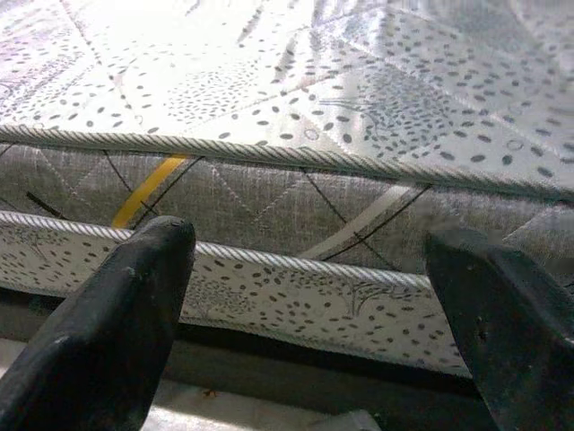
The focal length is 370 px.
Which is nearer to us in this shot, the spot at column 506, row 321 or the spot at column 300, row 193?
The spot at column 506, row 321
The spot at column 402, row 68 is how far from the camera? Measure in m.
Approx. 0.294 m
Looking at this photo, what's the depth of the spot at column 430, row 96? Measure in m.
Approx. 0.262 m
